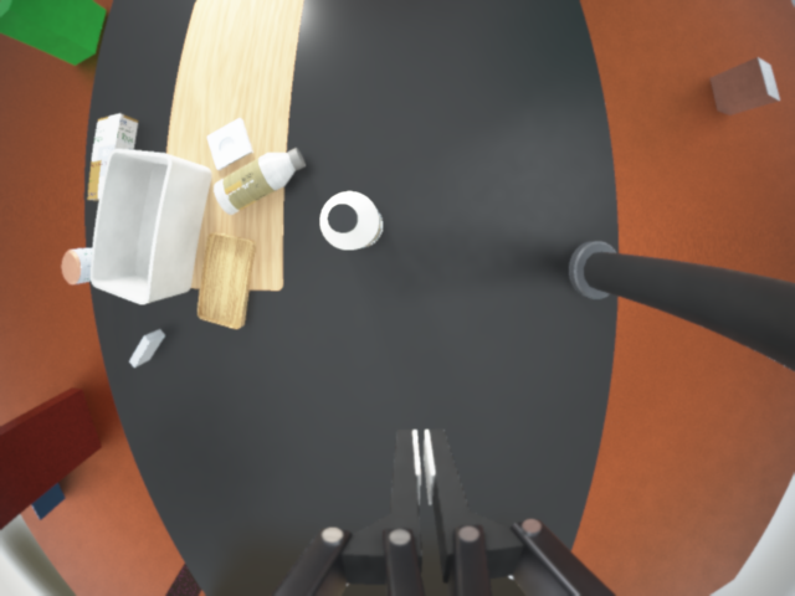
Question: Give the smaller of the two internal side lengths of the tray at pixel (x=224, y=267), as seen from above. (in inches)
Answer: 3.0 inches

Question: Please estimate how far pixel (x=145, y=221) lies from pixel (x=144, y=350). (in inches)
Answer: 8.6 inches

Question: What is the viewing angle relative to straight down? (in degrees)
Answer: 9 degrees

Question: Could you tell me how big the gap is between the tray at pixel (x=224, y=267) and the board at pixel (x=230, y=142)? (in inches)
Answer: 3.9 inches

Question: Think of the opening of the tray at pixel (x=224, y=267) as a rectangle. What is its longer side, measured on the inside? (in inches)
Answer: 5.3 inches

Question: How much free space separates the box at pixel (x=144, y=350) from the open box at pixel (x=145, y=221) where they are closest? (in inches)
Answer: 3.1 inches

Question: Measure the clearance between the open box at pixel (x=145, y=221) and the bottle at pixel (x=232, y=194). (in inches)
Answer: 1.2 inches

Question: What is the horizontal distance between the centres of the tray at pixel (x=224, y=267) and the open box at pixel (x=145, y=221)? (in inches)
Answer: 5.8 inches

